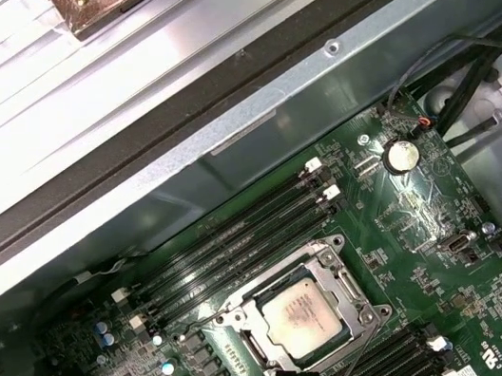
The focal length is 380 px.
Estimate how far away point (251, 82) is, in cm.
10.3
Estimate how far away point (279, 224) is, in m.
0.248
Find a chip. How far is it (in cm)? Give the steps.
Location: (300, 317)
Opposite edges: (280, 292), (318, 348)
Size in pixels = sqrt((318 - 280)**2 + (348 - 292)**2) = 68 px
Actual size ~ 4.4 cm
Distance from the camera = focal length * actual size / size in pixels = 380 * 4.4 / 68 = 24.6 cm
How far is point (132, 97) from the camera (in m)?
0.278
